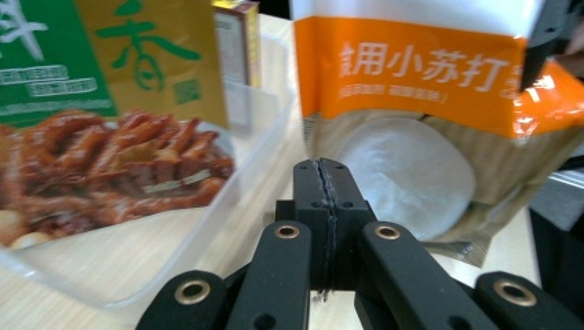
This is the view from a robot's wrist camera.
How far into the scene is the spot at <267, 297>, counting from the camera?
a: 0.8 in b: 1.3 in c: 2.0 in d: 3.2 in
c
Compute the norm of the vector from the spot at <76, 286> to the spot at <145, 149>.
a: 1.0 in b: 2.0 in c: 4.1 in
c
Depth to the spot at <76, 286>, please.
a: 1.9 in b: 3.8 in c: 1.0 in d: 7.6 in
d
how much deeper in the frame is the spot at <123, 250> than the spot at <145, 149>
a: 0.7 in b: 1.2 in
b
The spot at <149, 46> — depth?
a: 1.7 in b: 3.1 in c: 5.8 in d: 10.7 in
c
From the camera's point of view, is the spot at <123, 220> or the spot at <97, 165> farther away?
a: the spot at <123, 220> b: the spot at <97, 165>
a
